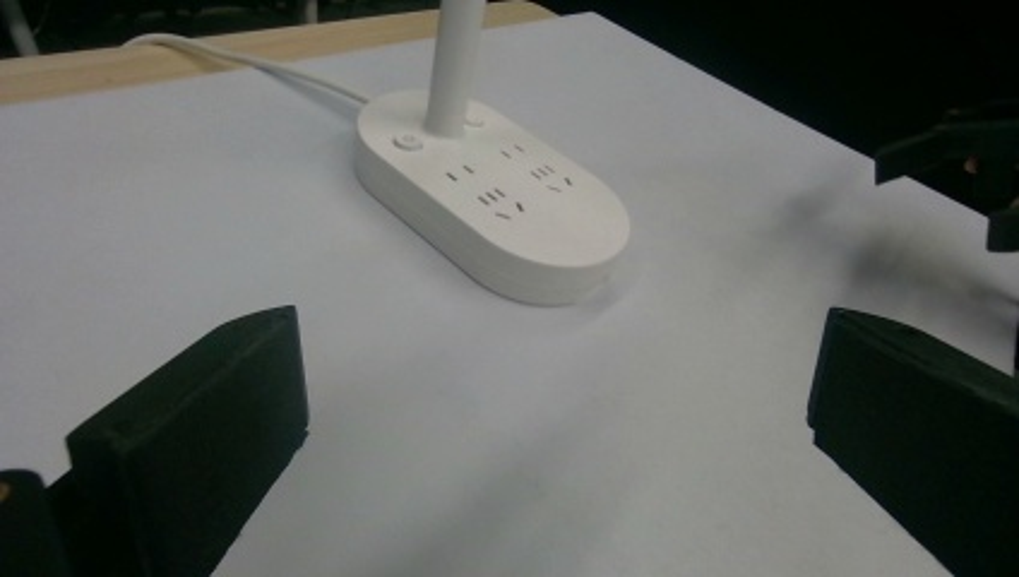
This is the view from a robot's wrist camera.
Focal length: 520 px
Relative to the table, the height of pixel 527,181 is 3 centimetres.
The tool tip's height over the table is 11 centimetres.
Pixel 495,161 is 3 centimetres above the table.
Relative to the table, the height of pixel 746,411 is 0 centimetres.
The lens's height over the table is 20 centimetres.
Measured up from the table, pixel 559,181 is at 3 centimetres.
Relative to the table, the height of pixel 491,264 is 2 centimetres.
